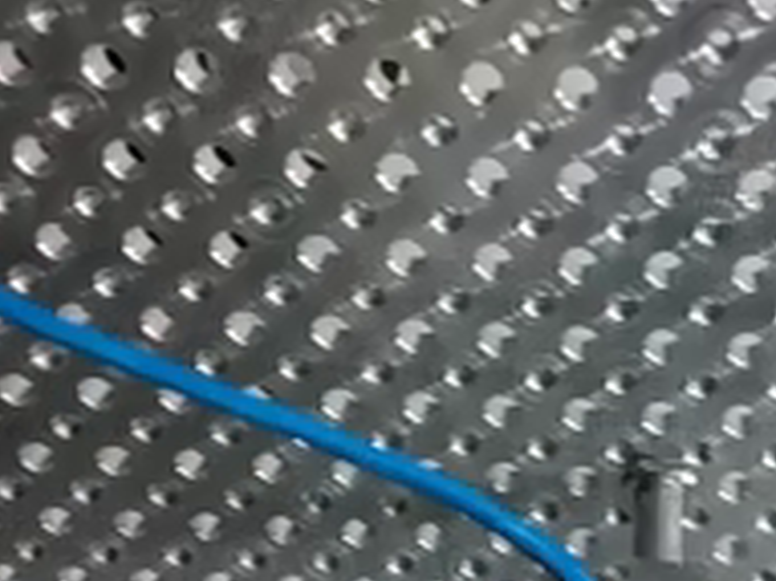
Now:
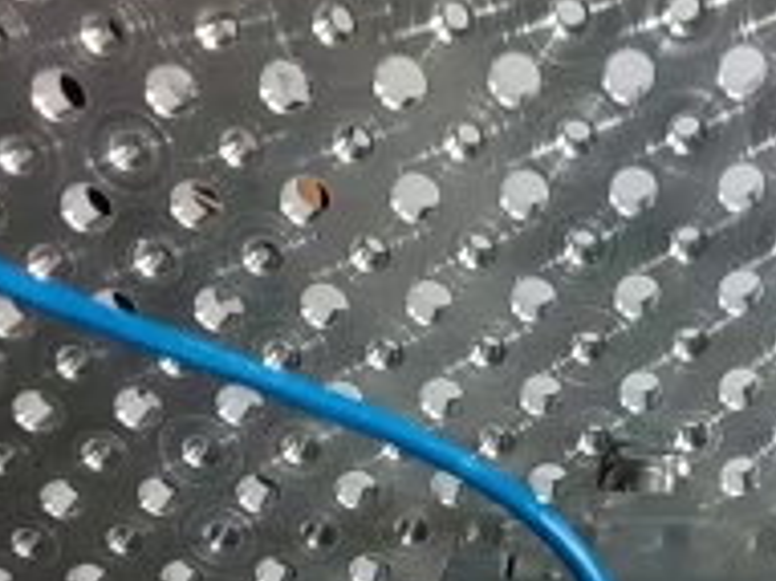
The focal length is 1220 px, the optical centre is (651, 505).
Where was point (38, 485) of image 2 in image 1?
[94, 448]
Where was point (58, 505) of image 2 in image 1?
[111, 464]
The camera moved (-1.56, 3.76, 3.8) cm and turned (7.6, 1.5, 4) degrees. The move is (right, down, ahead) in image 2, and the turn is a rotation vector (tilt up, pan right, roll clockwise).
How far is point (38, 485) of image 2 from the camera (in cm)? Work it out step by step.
In image 1: (94, 448)
Lens distortion: small
Corrected for the turn = (94, 448) rotated by (-7.6, -1.5, -4) degrees = (55, 651)
Disparity in y = 651 - 485 = 166 px
Pixels from centre = 651 - 505 = 146 px
Depth = (focal length * move down - pixels from centre * move ahead) / disparity = (1220 * 3.76 - 146 * 3.8) / 166 = (4587.2 - 554.8) / 166 = 4032.4 / 166 = 24.3 cm
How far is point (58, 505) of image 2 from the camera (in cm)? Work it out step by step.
In image 1: (111, 464)
Lens distortion: small
Corrected for the turn = (111, 464) rotated by (-7.6, -1.5, -4) degrees = (73, 666)
Disparity in y = 666 - 505 = 161 px
Pixels from centre = 666 - 505 = 161 px
Depth = (focal length * move down - pixels from centre * move ahead) / disparity = (1220 * 3.76 - 161 * 3.8) / 161 = (4587.2 - 611.8) / 161 = 3975.4 / 161 = 24.7 cm
